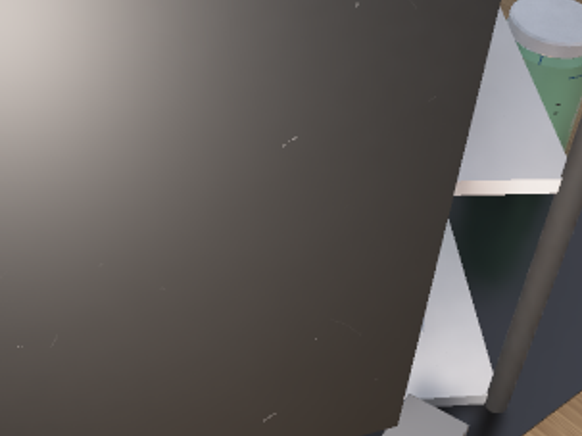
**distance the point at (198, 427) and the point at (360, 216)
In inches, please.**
Around 5.1 inches.

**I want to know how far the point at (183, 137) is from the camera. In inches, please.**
Around 11.7 inches.

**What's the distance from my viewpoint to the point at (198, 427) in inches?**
Around 16.3 inches.

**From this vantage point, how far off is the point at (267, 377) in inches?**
Around 15.9 inches.

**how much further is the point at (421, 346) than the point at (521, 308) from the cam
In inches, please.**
Around 3.8 inches.

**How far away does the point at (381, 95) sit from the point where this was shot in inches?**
Around 12.1 inches.

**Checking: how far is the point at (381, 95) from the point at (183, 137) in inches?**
Around 2.6 inches.

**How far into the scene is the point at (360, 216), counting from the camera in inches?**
Around 13.7 inches.

